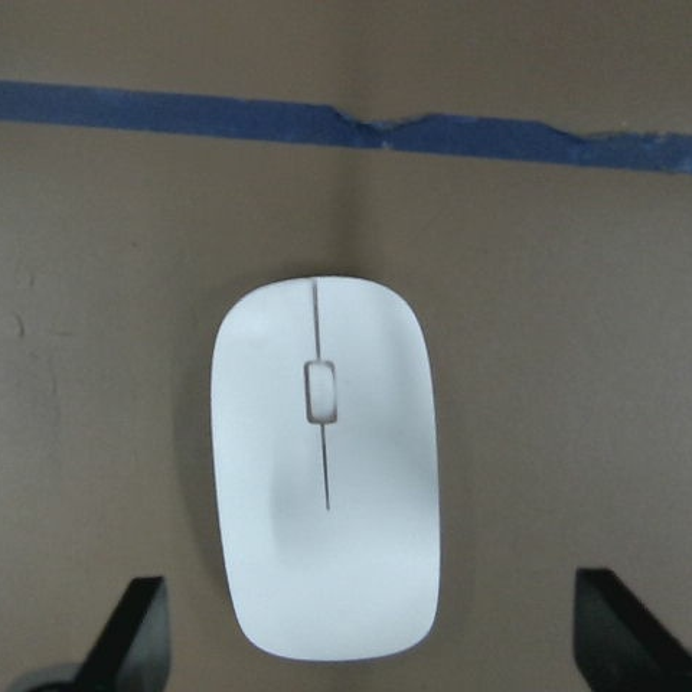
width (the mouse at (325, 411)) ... 2 in.
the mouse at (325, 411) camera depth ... 7 in.
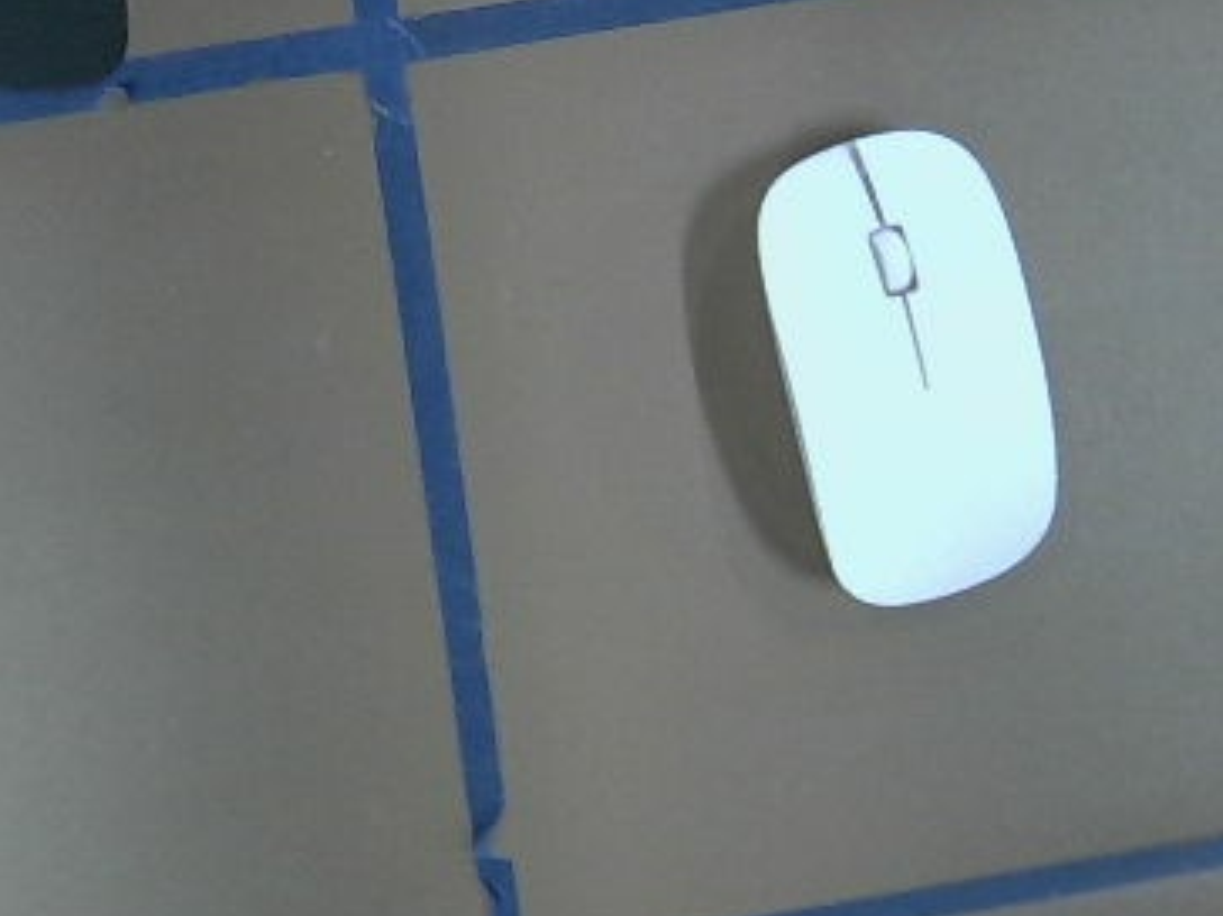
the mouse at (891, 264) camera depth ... 14 in.
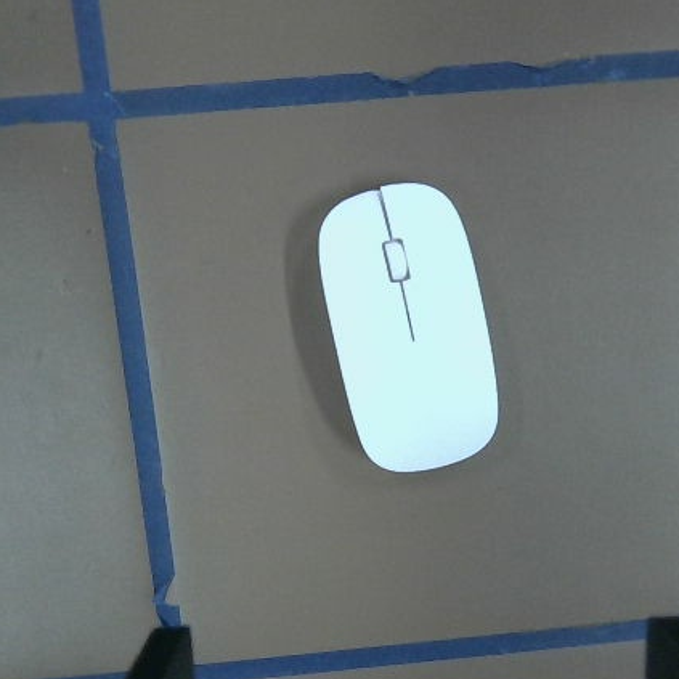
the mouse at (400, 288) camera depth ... 11 in.
